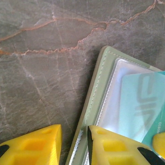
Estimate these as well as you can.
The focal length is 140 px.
If I'm looking through this camera, how far away is the surface at (117, 22), in millimetres? Answer: Approximately 95 mm.
If I'm looking through this camera, how far away is the open sage-green folding card holder at (97, 89), in millimetres? Answer: Approximately 90 mm.
If I'm looking through this camera, how far away is the surface at (151, 12), in millimetres? Answer: Approximately 112 mm.
If I'm looking through this camera, how far away is the surface at (26, 147), in millimetres? Answer: Approximately 67 mm.
If I'm looking through this camera, how far away is the surface at (99, 106), in millimetres? Answer: Approximately 94 mm.
If I'm looking through this camera, how far away is the surface at (104, 84), in millimetres? Answer: Approximately 91 mm.
How far away from the viewer does the surface at (63, 81) sit, in millimetres? Answer: Approximately 84 mm.
How far do you reckon the open sage-green folding card holder at (97, 89) is from the surface at (66, 156), in millimetres? Answer: Approximately 56 mm.
